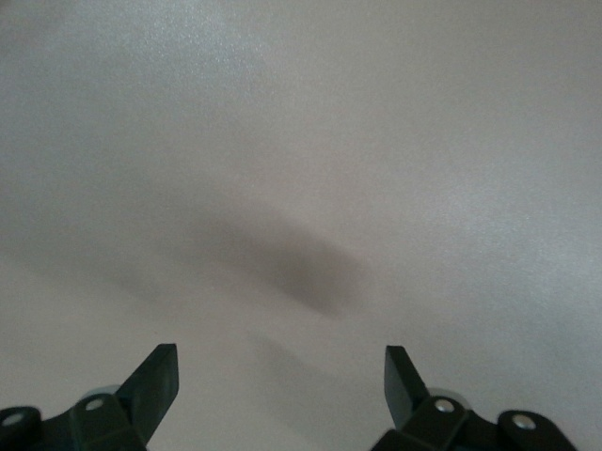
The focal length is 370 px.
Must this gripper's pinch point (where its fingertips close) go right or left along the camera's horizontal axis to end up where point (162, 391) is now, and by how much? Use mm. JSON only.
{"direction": "left", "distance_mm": 43}

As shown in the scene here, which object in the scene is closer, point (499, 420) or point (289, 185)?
point (499, 420)

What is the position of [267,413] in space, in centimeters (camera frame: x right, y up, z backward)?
(-2.1, -10.9, -21.4)

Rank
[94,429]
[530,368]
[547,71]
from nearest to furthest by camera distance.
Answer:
1. [94,429]
2. [547,71]
3. [530,368]

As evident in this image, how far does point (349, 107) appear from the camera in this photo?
0.581ft

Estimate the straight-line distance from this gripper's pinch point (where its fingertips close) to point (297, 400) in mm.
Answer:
60

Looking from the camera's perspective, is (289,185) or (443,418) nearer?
(443,418)

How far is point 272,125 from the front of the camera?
181 mm

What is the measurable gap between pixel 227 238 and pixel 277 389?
9.3 cm

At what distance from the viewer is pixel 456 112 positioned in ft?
0.57

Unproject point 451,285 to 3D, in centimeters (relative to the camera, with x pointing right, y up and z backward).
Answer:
(7.8, -2.9, -19.1)

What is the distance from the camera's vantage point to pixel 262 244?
0.19 metres

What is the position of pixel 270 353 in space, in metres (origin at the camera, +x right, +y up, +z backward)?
(-0.019, -0.070, -0.206)

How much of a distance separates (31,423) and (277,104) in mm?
152

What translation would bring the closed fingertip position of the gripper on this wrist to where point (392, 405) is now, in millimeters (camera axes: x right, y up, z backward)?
(44, -4, 28)

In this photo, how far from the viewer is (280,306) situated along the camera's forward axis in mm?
200

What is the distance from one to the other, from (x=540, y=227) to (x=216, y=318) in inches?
6.97

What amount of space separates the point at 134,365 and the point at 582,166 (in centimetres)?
26.2

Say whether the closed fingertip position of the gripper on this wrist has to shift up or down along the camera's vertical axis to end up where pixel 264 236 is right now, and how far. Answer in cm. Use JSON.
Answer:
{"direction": "up", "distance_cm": 5.9}

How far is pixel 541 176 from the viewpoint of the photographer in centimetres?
17.8

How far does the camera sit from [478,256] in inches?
7.38

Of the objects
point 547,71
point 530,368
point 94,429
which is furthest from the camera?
point 530,368

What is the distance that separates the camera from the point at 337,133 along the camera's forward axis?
18.0cm

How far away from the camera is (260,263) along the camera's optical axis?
19.6cm

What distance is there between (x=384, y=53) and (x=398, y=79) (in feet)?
0.04

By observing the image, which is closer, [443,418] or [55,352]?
[443,418]
